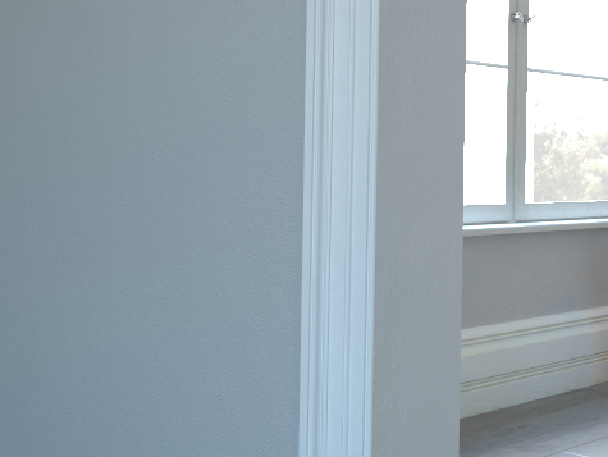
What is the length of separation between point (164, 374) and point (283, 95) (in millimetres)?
611

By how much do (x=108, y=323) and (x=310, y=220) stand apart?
0.66 metres

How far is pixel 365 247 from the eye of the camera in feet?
5.89

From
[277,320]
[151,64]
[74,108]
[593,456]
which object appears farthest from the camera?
[593,456]

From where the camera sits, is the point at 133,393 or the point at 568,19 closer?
the point at 133,393

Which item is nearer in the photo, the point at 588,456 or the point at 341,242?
the point at 341,242

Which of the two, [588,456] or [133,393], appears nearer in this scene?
[133,393]

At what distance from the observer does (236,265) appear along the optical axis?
2044mm

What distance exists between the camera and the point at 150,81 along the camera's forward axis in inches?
87.0

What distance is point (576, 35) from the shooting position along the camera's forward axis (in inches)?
1004

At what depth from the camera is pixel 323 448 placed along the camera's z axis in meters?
1.87

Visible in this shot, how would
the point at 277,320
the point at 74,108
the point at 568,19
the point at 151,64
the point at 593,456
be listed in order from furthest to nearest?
the point at 568,19 > the point at 593,456 > the point at 74,108 > the point at 151,64 > the point at 277,320

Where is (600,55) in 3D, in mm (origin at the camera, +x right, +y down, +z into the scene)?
(6693, -3889, 25066)

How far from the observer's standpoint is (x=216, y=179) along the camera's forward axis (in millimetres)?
2074

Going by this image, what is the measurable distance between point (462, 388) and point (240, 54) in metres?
2.88

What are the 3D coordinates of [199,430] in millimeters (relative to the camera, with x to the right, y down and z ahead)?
(-191, 371, 2132)

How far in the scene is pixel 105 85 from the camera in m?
2.32

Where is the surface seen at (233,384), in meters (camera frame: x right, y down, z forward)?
(-0.12, 0.28, 2.06)

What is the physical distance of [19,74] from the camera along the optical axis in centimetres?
255

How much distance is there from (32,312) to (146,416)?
44cm

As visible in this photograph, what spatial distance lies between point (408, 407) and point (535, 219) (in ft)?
11.0

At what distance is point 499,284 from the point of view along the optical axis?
15.9 feet

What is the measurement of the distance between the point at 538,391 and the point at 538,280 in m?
0.48
